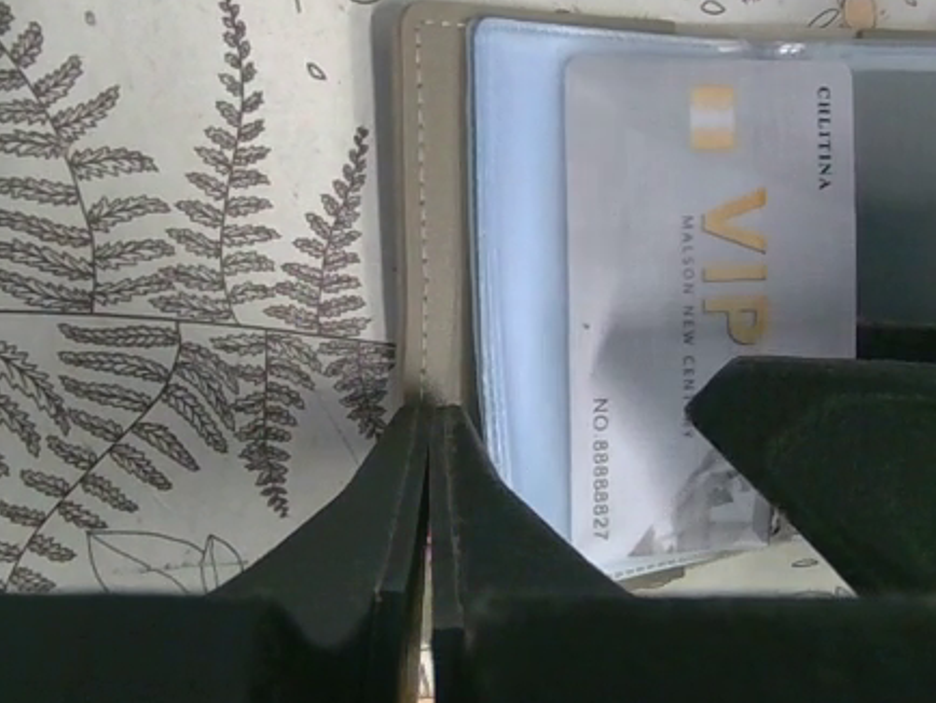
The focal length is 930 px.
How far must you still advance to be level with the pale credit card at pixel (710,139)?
4.4 centimetres
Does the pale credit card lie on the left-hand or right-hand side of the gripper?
right
